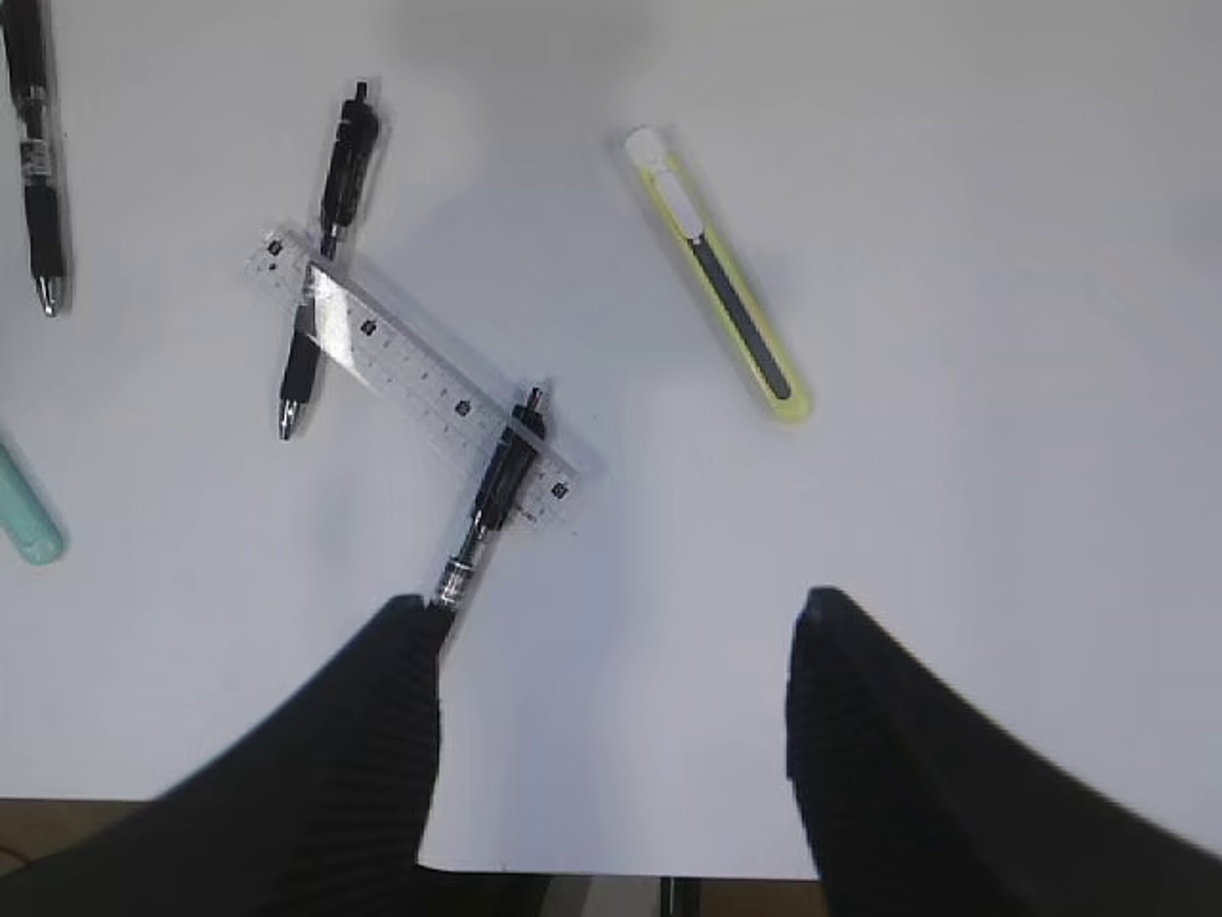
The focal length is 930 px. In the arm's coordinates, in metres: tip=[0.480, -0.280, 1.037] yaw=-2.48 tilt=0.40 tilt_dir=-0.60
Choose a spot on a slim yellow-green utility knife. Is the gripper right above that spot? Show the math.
Slim yellow-green utility knife: pixel (745, 323)
Where the gripper would land: (672, 455)
Offset right in the image ≈ 0.028 m
Offset up in the image ≈ 0.051 m
Image right, in the arm's axes = (cos(yaw), sin(yaw)) = (cos(-2.48), sin(-2.48)) = (-0.789, -0.614)
Image up, in the arm's axes = (-sin(yaw), cos(yaw)) = (0.614, -0.789)
Move = offset right × image right + offset up × image up = 0.028 × (-0.789, -0.614) + 0.051 × (0.614, -0.789) = (0.009, -0.057) m
New position = tip + move = (0.480, -0.280) + (0.009, -0.057) = (0.489, -0.337) m
Length of the move = √(0.009² + (-0.057)²) = 0.058 m
Lined up (within 0.02 m)? 0.058 ≥ 0.02, so no
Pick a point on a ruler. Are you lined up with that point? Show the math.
Ruler: pixel (358, 333)
Where the gripper would land: (672, 455)
Offset right in the image ≈ -0.124 m
Offset up in the image ≈ 0.048 m
Image right, in the arm's axes = (cos(yaw), sin(yaw)) = (cos(-2.48), sin(-2.48)) = (-0.789, -0.614)
Image up, in the arm's axes = (-sin(yaw), cos(yaw)) = (0.614, -0.789)
Move = offset right × image right + offset up × image up = -0.124 × (-0.789, -0.614) + 0.048 × (0.614, -0.789) = (0.127, 0.038) m
New position = tip + move = (0.480, -0.280) + (0.127, 0.038) = (0.607, -0.242) m
Length of the move = √(0.127² + 0.038²) = 0.133 m
Lined up (within 0.02 m)? 0.133 ≥ 0.02, so no
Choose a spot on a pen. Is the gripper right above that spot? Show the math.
Pen: pixel (358, 123)
Where the gripper would land: (672, 455)
Offset right in the image ≈ -0.125 m
Offset up in the image ≈ 0.133 m
Image right, in the arm's axes = (cos(yaw), sin(yaw)) = (cos(-2.48), sin(-2.48)) = (-0.789, -0.614)
Image up, in the arm's axes = (-sin(yaw), cos(yaw)) = (0.614, -0.789)
Move = offset right × image right + offset up × image up = -0.125 × (-0.789, -0.614) + 0.133 × (0.614, -0.789) = (0.180, -0.028) m
New position = tip + move = (0.480, -0.280) + (0.180, -0.028) = (0.660, -0.308) m
Length of the move = √(0.180² + (-0.028)²) = 0.182 m
Lined up (within 0.02 m)? 0.182 ≥ 0.02, so no
